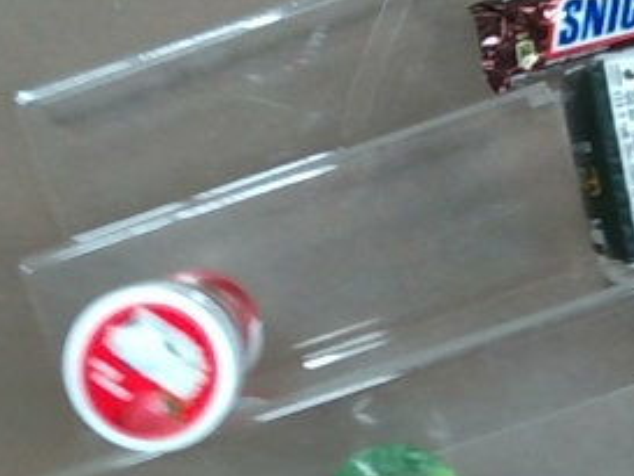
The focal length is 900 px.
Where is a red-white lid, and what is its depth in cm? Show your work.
Position in the image: (154, 351)
Edge pixels: (63, 366), (242, 366)
Apparent size = 242 − 63 = 179 px
Physical size ≈ 5.7 cm
Distance = focal length × physical size ÷ apparent size = 900 × 5.7 ÷ 179 = 28.7 cm
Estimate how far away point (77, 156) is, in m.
0.45
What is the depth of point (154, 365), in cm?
28.7
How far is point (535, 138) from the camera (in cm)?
45.2
